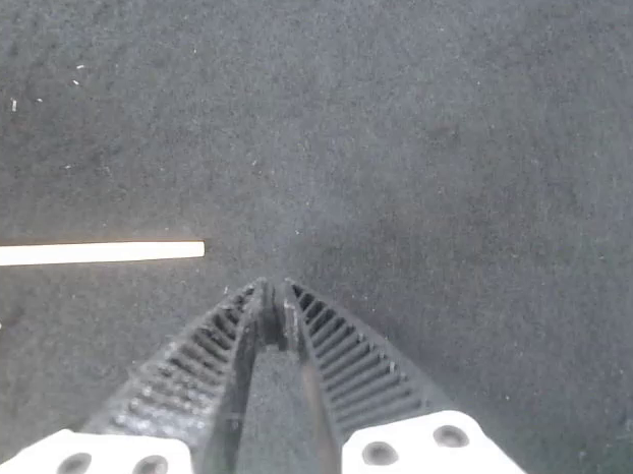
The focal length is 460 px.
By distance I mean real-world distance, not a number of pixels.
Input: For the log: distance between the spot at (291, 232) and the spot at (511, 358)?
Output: 8.0 centimetres or so.
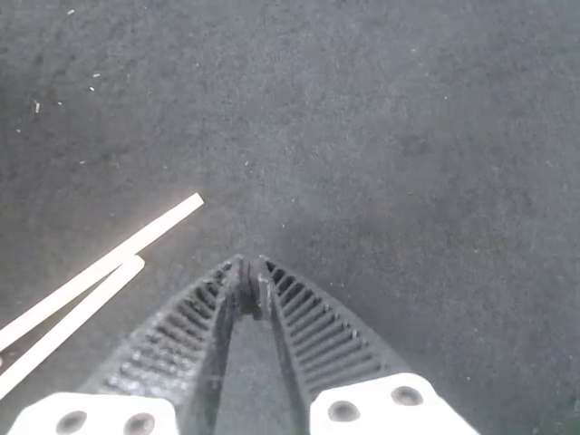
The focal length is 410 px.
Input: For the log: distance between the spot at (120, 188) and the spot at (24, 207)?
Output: 3.6 centimetres or so.
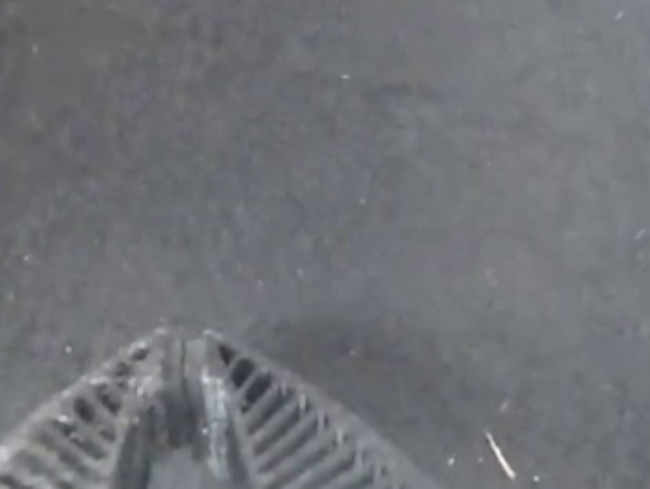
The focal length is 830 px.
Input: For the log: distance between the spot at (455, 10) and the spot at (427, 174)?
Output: 3.5 centimetres or so.
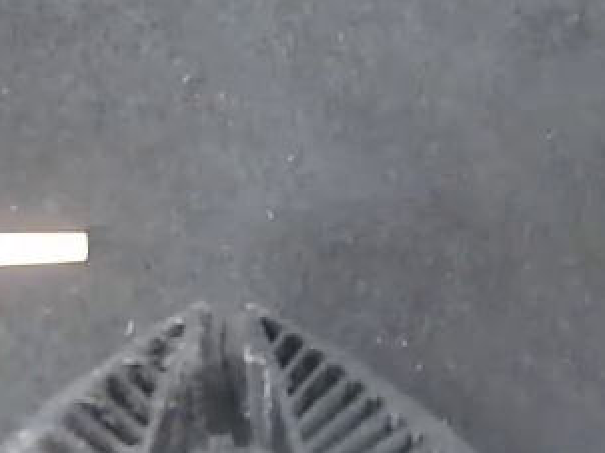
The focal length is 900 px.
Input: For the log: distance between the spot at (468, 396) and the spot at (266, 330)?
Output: 4.0 centimetres or so.
